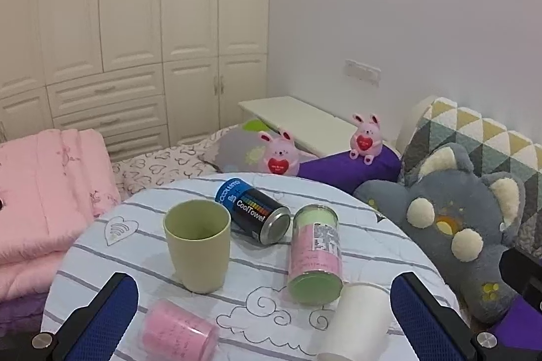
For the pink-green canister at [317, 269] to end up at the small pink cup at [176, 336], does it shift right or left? left
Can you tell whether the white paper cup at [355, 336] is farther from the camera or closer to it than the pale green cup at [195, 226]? closer
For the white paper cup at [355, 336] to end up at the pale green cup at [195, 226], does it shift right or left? left
